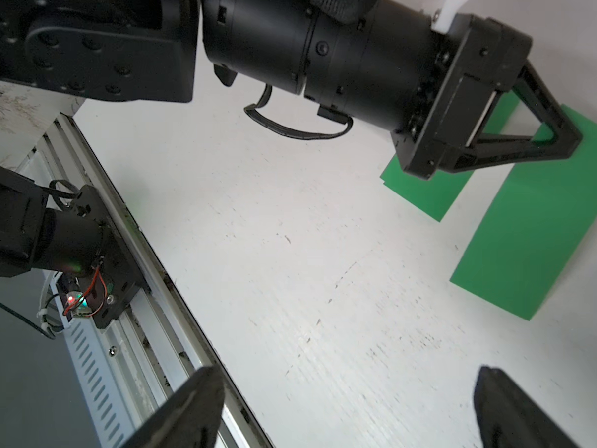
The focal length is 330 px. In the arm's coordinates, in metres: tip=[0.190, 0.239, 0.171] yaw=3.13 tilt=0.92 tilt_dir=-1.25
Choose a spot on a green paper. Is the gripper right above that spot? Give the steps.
Green paper: pixel (544, 219)
Going straight down, the gripper lands at: (436, 360)
Gap right in the picture ~ 0.079 m
Gap up in the picture ~ 0.080 m
Picture right, in the arm's axes = (cos(yaw), sin(yaw)) = (cos(3.13), sin(3.13)) = (-1.000, 0.012)
Picture up, in the arm's axes = (-sin(yaw), cos(yaw)) = (-0.012, -1.000)
Move = gap right * picture right + gap up * picture up = 0.079 * (-1.000, 0.012) + 0.080 * (-0.012, -1.000) = (-0.080, -0.079) m
Target = tip + move = (0.190, 0.239) + (-0.080, -0.079) = (0.110, 0.160) m
Length of the move = sqrt((-0.080)**2 + (-0.079)**2) = 0.112 m
Lined up (within 0.02 m)? 0.112 >= 0.02, so no
